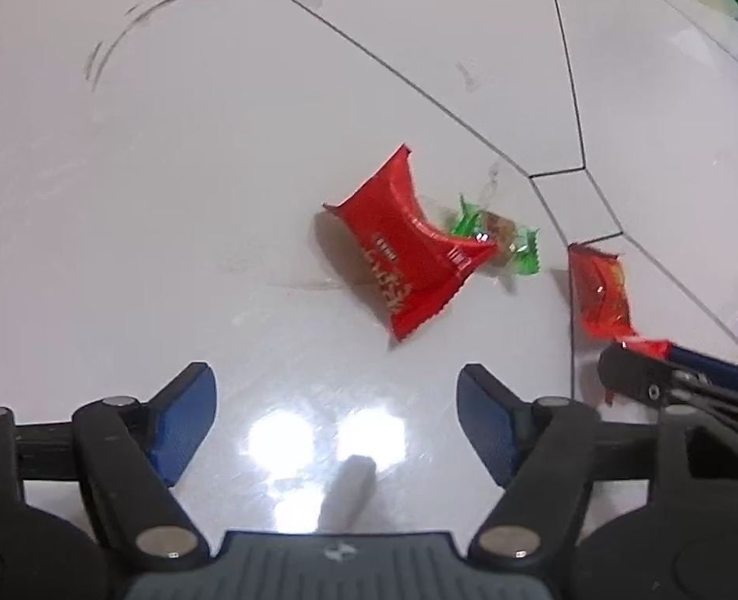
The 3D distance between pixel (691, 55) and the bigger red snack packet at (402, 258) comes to 417 millimetres.
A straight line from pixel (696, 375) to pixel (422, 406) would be 106 millimetres long.
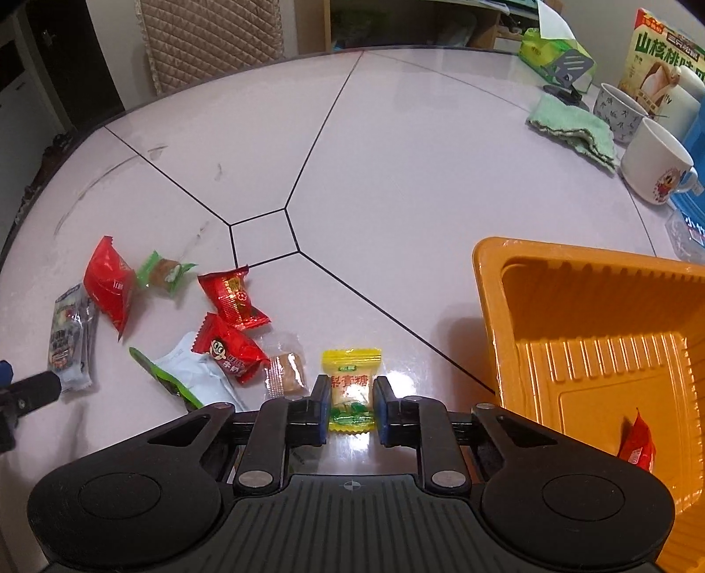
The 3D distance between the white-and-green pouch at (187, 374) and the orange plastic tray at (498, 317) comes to 157 millimetres.
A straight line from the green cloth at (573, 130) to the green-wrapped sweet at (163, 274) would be 433 millimetres long.
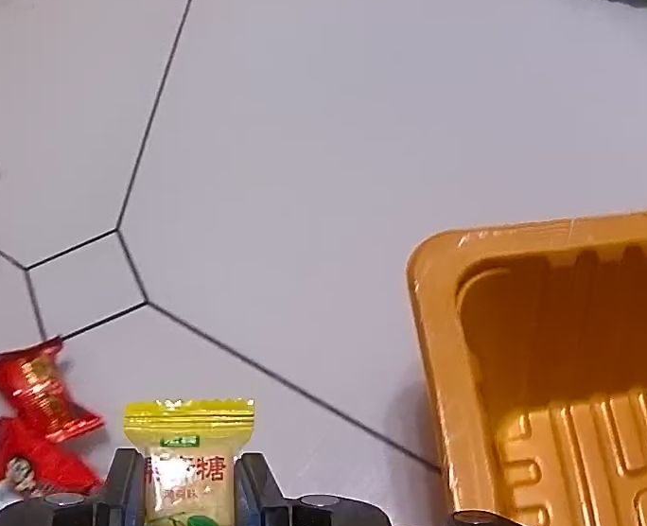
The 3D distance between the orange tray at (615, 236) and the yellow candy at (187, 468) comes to 137 millimetres.
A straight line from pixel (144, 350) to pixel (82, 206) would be 89 millimetres long.
